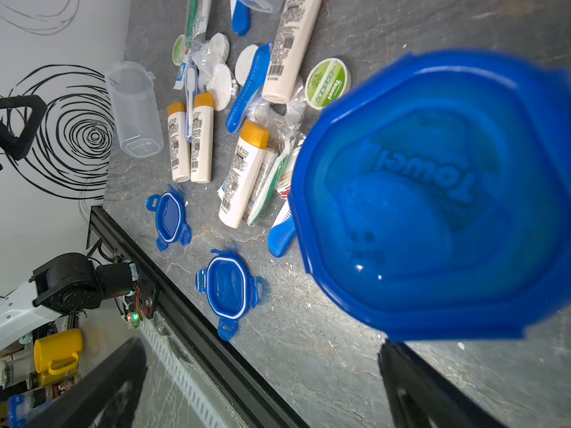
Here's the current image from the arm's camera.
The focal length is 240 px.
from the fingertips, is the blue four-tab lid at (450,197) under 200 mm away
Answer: yes
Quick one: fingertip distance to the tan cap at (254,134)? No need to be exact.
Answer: 21 cm
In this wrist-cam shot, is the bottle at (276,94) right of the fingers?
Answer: yes
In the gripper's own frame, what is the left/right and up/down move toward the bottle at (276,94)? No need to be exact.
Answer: right 1 cm and up 8 cm
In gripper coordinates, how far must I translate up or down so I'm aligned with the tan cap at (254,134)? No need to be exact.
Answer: up 4 cm
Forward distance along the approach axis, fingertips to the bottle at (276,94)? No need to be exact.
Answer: 22 cm
